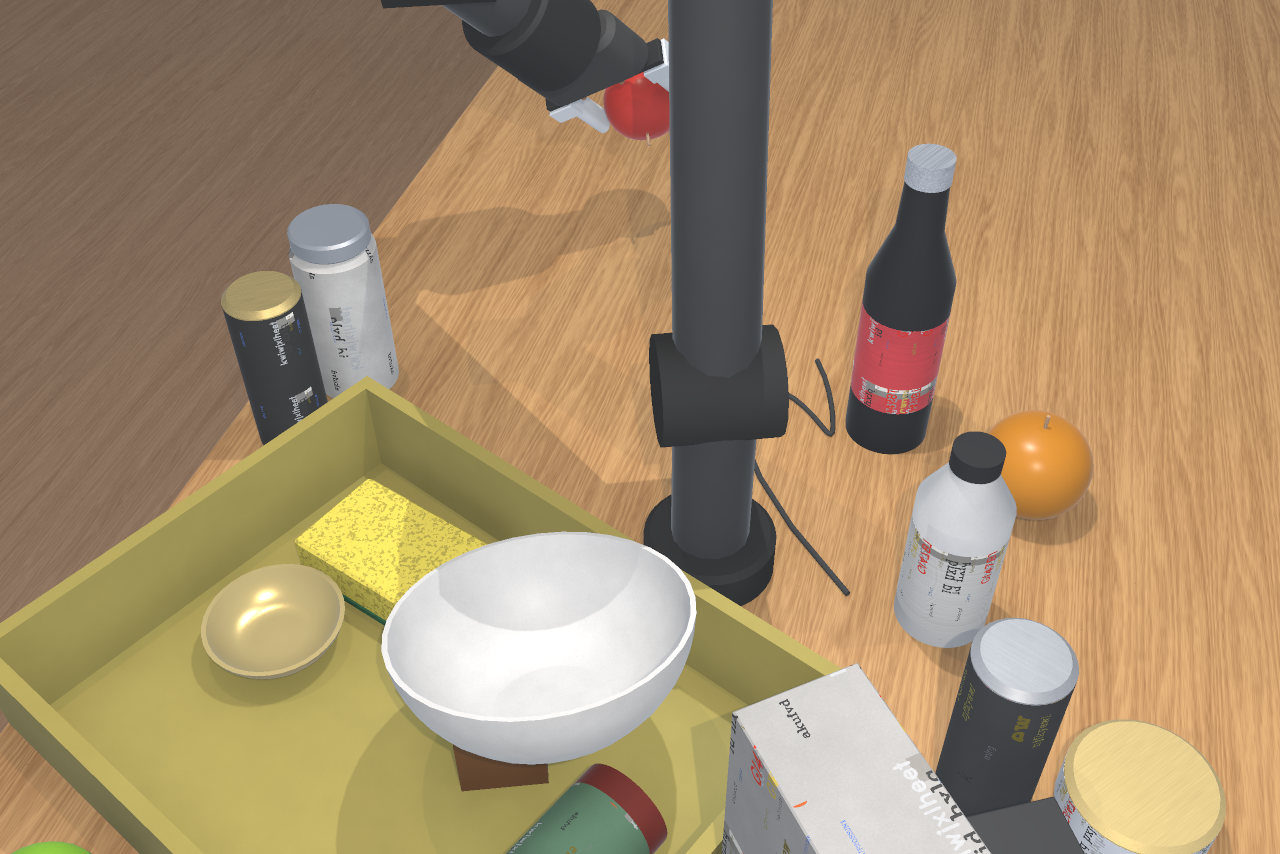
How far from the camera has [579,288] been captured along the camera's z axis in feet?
3.54

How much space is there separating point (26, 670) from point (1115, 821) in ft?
2.03

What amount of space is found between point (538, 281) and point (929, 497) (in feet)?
1.50

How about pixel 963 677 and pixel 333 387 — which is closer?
pixel 963 677

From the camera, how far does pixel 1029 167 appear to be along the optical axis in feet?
3.98

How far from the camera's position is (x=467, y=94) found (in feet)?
9.01

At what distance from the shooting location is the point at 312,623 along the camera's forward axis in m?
0.81

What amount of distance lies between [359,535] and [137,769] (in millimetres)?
189

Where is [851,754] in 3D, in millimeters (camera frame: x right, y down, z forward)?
(83, 129, 502)

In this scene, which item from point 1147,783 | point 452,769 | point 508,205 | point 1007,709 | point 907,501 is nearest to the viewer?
point 1007,709

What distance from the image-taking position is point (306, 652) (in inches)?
31.35

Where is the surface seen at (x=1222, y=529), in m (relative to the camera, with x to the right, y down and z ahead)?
(0.400, 0.070, 0.876)

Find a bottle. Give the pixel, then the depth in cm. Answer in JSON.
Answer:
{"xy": [905, 313], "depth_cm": 84.3}

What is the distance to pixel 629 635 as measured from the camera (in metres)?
0.73

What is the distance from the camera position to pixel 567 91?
3.129 ft

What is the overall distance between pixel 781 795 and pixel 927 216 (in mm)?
438

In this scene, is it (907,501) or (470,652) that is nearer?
(470,652)

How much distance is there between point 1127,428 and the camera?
949 millimetres
